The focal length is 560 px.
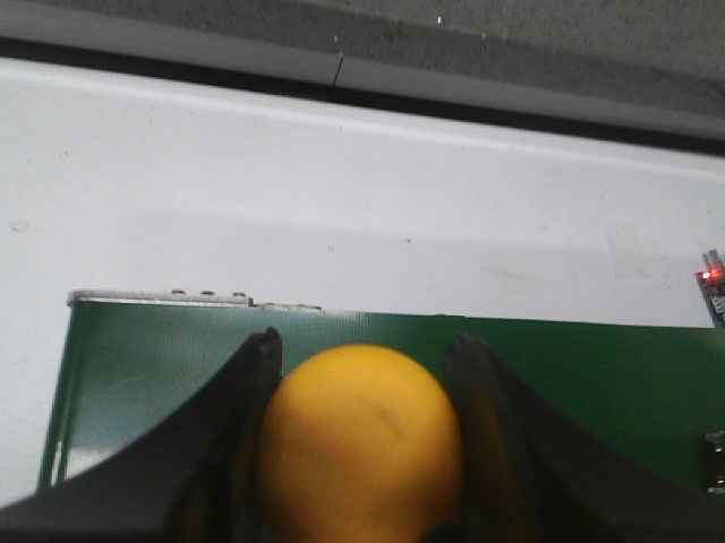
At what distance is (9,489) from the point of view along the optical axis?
0.890 ft

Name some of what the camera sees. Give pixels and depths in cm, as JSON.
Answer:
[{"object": "red light", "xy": [707, 276], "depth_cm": 42.8}, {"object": "yellow button", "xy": [360, 447], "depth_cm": 8.9}, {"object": "belt", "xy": [160, 362], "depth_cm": 24.6}]

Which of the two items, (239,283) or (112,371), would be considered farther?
(239,283)

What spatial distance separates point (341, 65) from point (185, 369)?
236 millimetres

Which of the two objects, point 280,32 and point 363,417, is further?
point 280,32

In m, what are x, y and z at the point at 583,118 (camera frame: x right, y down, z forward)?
(0.177, -0.105, 0.452)

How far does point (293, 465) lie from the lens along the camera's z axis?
9.1 centimetres

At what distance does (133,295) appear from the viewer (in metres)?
0.253

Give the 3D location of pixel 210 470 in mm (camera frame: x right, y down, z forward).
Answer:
(-18, 26, 65)

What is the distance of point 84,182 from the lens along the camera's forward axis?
0.337 m

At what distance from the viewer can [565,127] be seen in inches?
18.08

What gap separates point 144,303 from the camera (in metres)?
0.254

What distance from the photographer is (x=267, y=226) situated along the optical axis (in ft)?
1.172

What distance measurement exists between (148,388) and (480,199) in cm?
26.3

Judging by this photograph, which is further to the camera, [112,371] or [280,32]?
[280,32]

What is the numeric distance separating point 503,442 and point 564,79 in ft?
1.184

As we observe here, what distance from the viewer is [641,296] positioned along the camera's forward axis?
0.413m

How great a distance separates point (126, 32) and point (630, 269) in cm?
38.3
